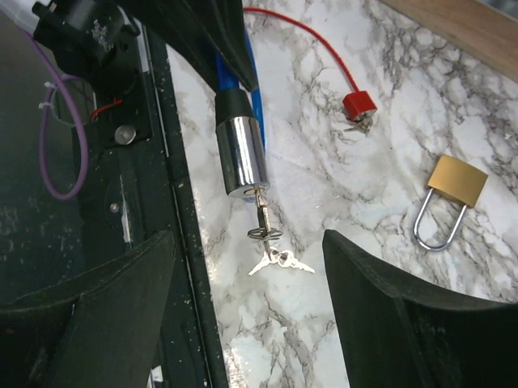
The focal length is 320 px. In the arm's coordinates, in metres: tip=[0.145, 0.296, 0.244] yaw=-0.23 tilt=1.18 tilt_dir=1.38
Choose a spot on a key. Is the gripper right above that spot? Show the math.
Key: at (286, 259)
Spot straight below the gripper: (272, 272)
Error right in the picture ≈ 0.018 m
Error up in the picture ≈ 0.015 m
Picture right, in the arm's axes = (cos(yaw), sin(yaw)) = (cos(-0.23), sin(-0.23)) = (0.974, -0.228)
Picture up, in the arm's axes = (-sin(yaw), cos(yaw)) = (0.228, 0.974)
Move = error right · picture right + error up · picture up = 0.018 · (0.974, -0.228) + 0.015 · (0.228, 0.974) = (0.021, 0.011) m
New position = tip + move = (0.145, 0.296) + (0.021, 0.011) = (0.166, 0.307) m
Distance to move = √(0.021² + 0.011²) = 0.024 m
Lined up (within 0.02 m)? 0.024 ≥ 0.02, so no
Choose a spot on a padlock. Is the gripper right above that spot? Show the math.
Padlock: at (459, 182)
Spot straight below the gripper: (272, 272)
Error right in the picture ≈ 0.220 m
Error up in the picture ≈ 0.098 m
Picture right, in the arm's axes = (cos(yaw), sin(yaw)) = (cos(-0.23), sin(-0.23)) = (0.974, -0.228)
Picture up, in the arm's axes = (-sin(yaw), cos(yaw)) = (0.228, 0.974)
Move = error right · picture right + error up · picture up = 0.220 · (0.974, -0.228) + 0.098 · (0.228, 0.974) = (0.237, 0.045) m
New position = tip + move = (0.145, 0.296) + (0.237, 0.045) = (0.382, 0.341) m
Distance to move = √(0.237² + 0.045²) = 0.241 m
Lined up (within 0.02 m)? 0.241 ≥ 0.02, so no
